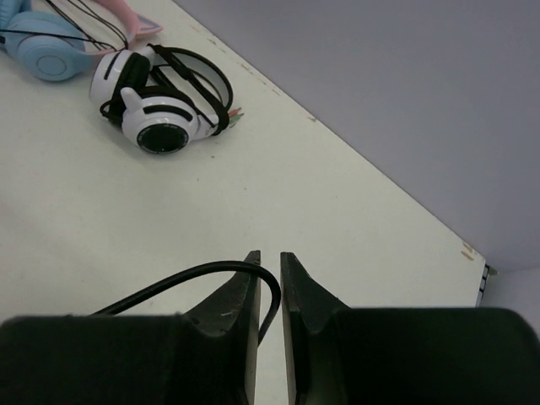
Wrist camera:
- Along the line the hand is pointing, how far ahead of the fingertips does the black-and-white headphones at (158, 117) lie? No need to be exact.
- Around 27 centimetres to go.
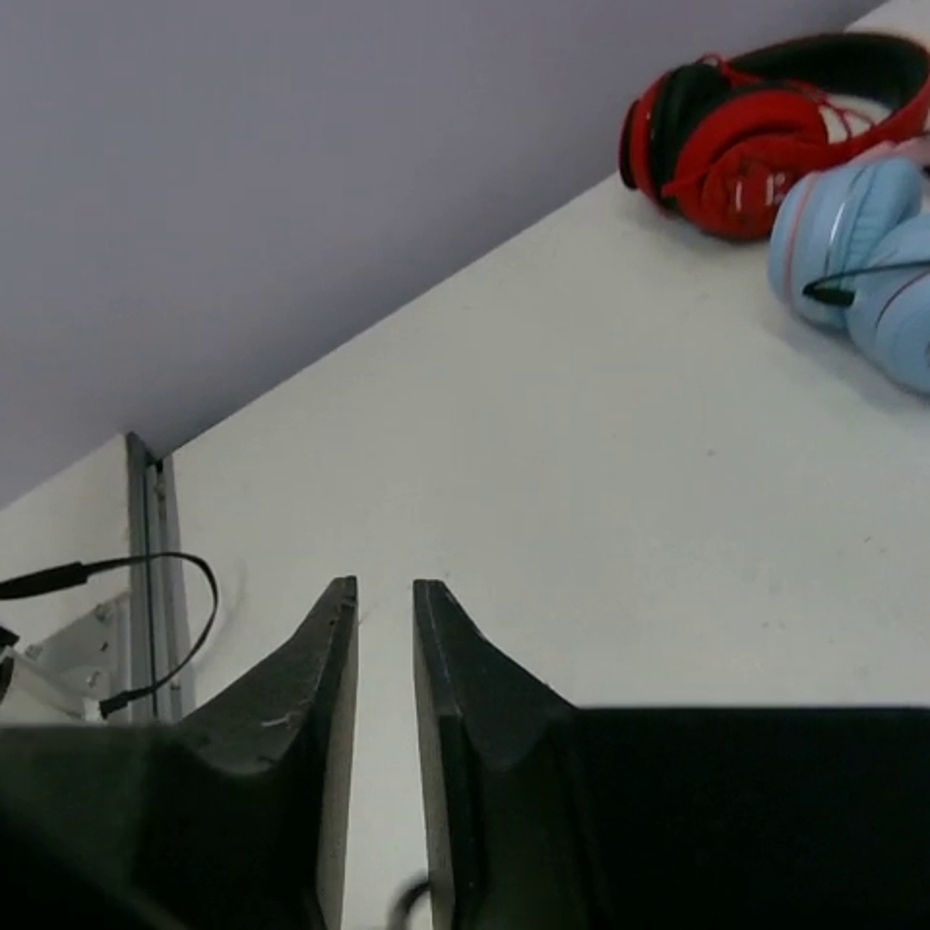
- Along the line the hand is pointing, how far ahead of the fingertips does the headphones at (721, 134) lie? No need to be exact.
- Around 34 centimetres to go.
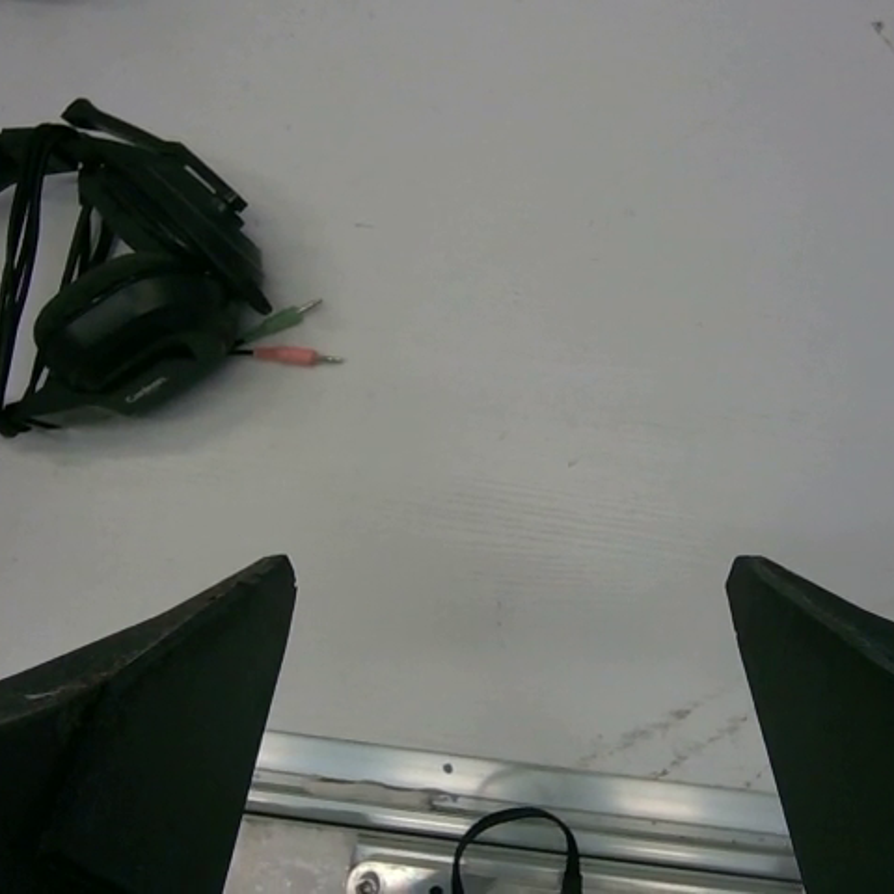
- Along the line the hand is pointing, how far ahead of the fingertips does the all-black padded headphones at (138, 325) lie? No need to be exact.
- Around 18 centimetres to go.
